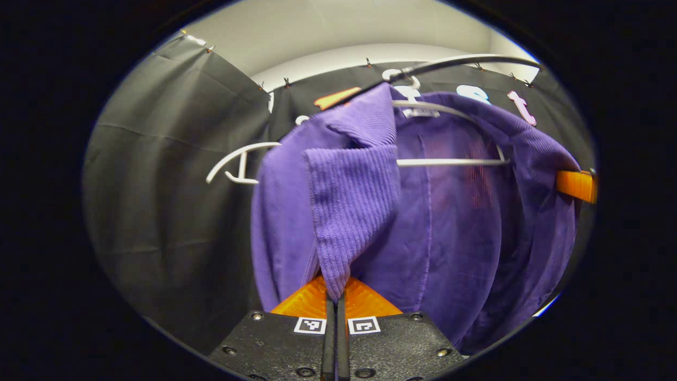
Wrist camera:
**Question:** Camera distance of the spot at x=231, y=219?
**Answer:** That's 23.3 in.

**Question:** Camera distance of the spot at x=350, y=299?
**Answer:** That's 3.5 in.

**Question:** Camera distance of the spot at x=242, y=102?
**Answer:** That's 28.2 in.

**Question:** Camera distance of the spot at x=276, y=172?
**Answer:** That's 6.6 in.

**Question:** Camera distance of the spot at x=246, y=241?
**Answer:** That's 25.3 in.

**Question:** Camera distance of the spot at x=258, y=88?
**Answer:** That's 34.0 in.

